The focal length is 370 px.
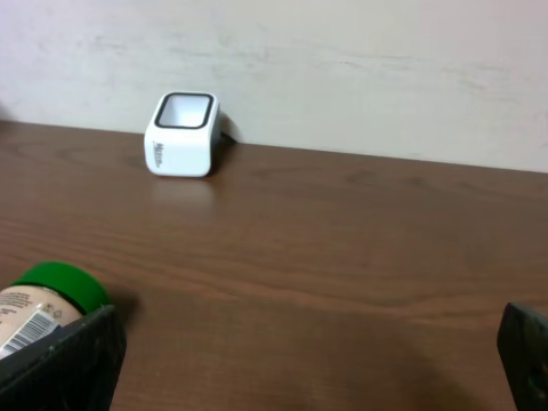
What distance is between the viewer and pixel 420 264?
1.186 feet

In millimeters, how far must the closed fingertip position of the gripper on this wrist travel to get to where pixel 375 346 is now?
214

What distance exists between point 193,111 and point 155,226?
190mm

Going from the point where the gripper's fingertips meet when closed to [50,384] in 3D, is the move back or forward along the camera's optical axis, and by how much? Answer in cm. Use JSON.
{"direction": "back", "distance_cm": 2.3}

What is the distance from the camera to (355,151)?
1.939 ft

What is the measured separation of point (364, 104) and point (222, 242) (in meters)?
0.311

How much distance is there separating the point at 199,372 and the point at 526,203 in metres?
0.448

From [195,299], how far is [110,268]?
0.096 m

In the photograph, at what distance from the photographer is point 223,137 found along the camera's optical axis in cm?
63.0

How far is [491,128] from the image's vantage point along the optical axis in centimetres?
52.3

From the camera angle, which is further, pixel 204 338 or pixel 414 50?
pixel 414 50

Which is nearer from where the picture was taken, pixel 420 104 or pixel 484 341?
pixel 484 341

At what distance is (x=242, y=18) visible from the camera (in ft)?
1.733

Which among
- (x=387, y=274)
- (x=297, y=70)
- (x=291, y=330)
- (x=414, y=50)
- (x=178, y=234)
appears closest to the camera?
(x=291, y=330)

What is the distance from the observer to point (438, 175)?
0.526 metres

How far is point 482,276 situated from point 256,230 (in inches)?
9.33

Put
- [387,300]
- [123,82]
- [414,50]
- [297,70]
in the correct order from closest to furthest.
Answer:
[387,300], [414,50], [297,70], [123,82]

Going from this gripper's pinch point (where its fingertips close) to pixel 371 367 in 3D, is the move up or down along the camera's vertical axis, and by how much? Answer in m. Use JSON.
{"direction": "down", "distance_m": 0.084}

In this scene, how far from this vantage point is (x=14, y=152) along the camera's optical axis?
1.942 ft

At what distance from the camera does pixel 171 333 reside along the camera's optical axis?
29.7cm

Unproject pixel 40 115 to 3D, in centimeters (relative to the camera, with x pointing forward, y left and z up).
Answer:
(69.0, 41.1, 15.9)

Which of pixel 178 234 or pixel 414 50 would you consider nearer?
pixel 178 234

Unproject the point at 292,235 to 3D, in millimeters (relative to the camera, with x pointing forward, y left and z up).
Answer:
(406, -22, -33)

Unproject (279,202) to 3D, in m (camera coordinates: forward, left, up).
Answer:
(0.463, -0.008, 0.004)

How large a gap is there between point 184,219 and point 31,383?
0.371 m

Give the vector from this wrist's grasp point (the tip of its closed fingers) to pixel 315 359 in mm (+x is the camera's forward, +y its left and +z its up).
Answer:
(179, -23, -80)

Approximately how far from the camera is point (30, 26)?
608 millimetres
